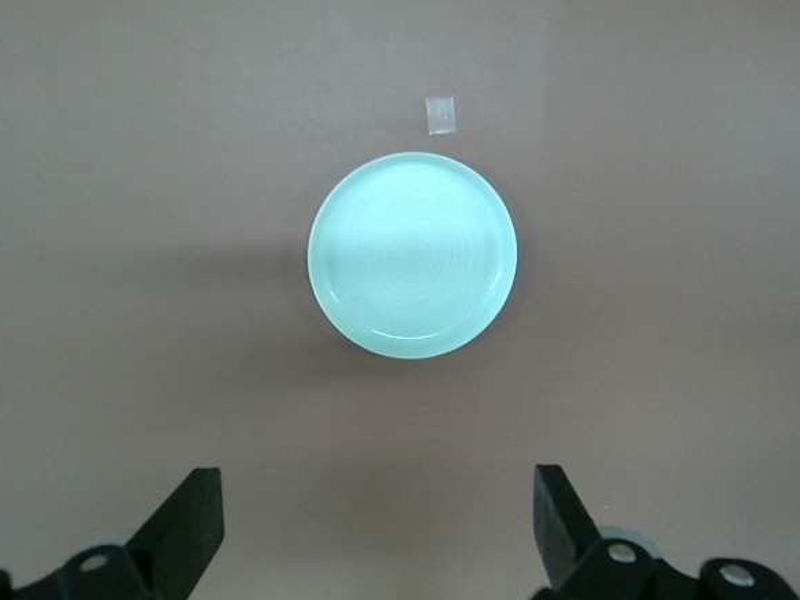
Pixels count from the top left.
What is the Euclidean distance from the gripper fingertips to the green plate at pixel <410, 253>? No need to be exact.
Around 33 cm to the green plate at pixel <410, 253>.

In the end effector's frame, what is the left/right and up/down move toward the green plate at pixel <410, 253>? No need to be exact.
The alignment correction needed for the green plate at pixel <410, 253> in the gripper's own frame is 1 cm to the right and 6 cm up.

